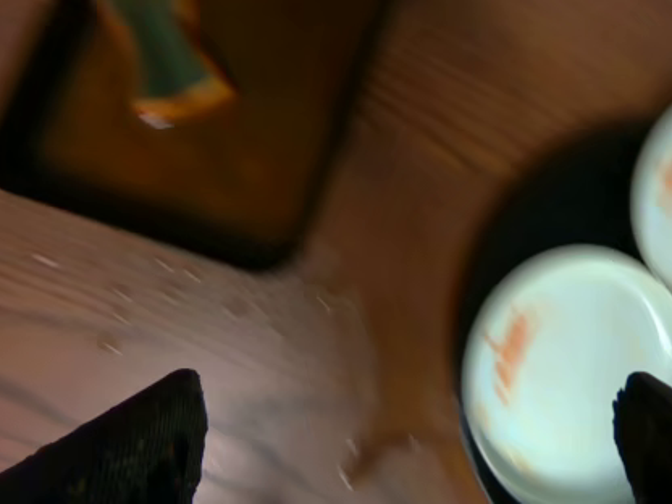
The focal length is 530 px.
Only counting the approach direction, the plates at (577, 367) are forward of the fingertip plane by 23.5 cm.
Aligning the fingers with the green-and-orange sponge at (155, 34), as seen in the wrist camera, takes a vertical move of 3.0 cm up.
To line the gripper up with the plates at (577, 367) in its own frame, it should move 12.5 cm right and 20.6 cm down.
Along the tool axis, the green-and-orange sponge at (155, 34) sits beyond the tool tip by 27.2 cm.
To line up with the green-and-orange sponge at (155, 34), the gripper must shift left.
